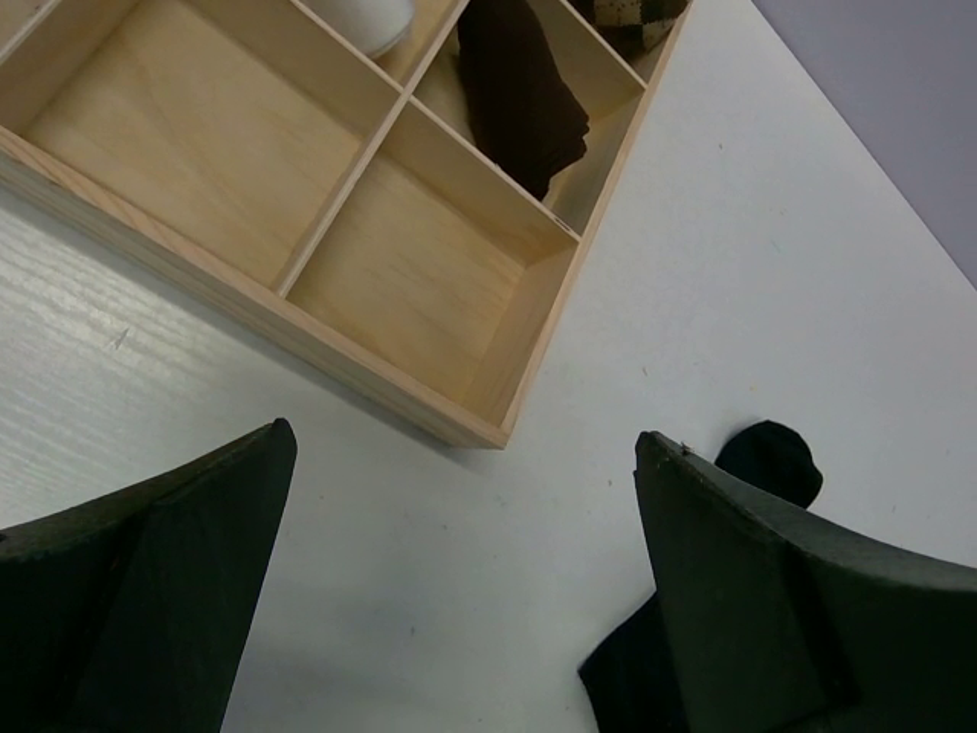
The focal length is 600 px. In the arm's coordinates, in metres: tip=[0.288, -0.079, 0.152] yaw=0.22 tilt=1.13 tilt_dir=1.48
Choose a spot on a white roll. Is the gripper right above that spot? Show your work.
White roll: pixel (374, 26)
Going straight down, the gripper lands at: (303, 449)
Error right in the picture ≈ 0.008 m
Error up in the picture ≈ 0.185 m
Picture right, in the arm's axes = (cos(yaw), sin(yaw)) = (cos(0.22), sin(0.22)) = (0.976, 0.218)
Picture up, in the arm's axes = (-sin(yaw), cos(yaw)) = (-0.218, 0.976)
Move = error right × picture right + error up × picture up = 0.008 × (0.976, 0.218) + 0.185 × (-0.218, 0.976) = (-0.033, 0.182) m
Goal = tip + move = (0.288, -0.079) + (-0.033, 0.182) = (0.255, 0.103) m
Length of the move = √((-0.033)² + 0.182²) = 0.185 m
Lined up (within 0.02 m)? 0.185 ≥ 0.02, so no
